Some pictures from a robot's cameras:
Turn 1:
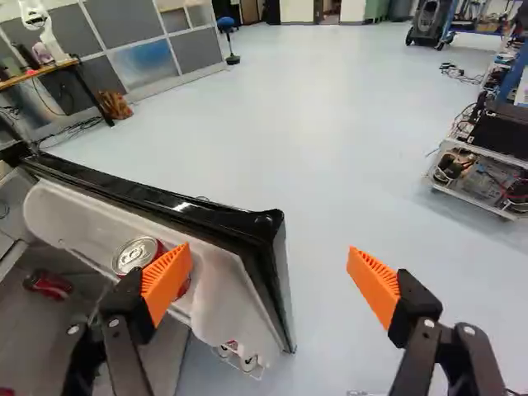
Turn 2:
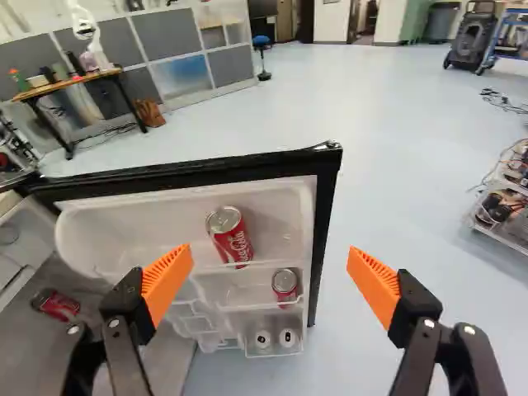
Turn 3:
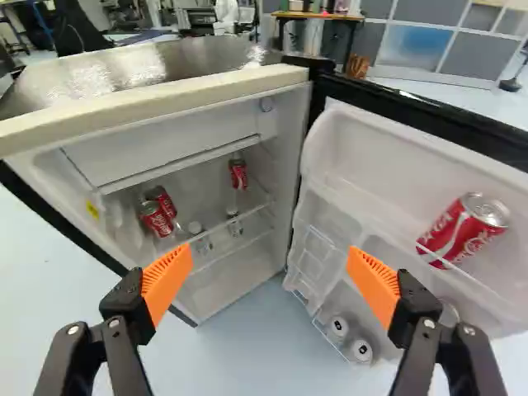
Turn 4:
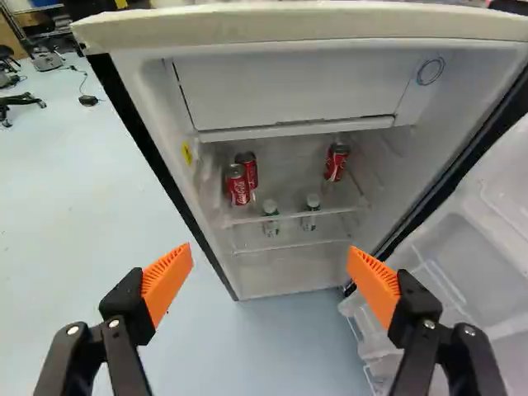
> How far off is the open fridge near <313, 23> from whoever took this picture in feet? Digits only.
0.5
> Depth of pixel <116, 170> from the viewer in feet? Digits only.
4.0
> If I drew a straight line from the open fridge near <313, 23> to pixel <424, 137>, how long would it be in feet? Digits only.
1.0
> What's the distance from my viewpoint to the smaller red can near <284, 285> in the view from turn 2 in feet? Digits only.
1.4
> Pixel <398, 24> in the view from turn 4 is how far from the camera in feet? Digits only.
0.6
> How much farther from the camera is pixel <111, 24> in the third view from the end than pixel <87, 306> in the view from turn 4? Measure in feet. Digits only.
5.2
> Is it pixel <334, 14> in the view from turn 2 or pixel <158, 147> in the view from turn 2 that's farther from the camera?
pixel <334, 14> in the view from turn 2
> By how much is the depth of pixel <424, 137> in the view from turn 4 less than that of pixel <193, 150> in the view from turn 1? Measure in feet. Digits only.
5.0
